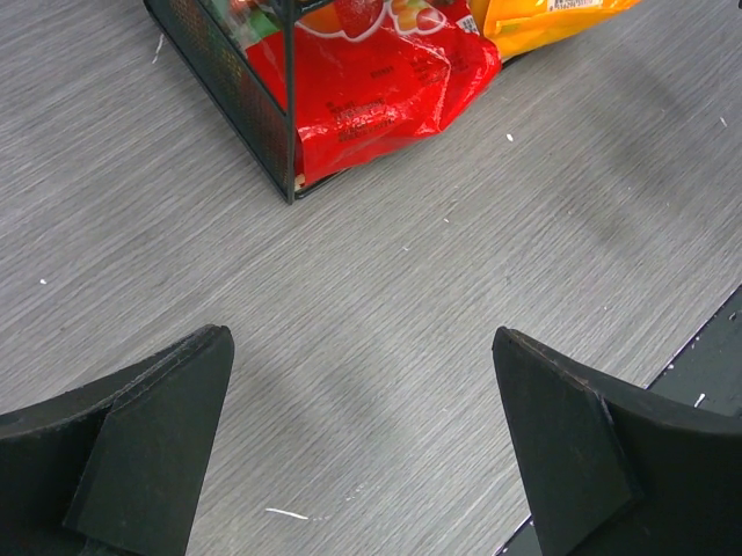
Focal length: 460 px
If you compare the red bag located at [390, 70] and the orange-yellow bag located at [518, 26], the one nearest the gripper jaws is the red bag.
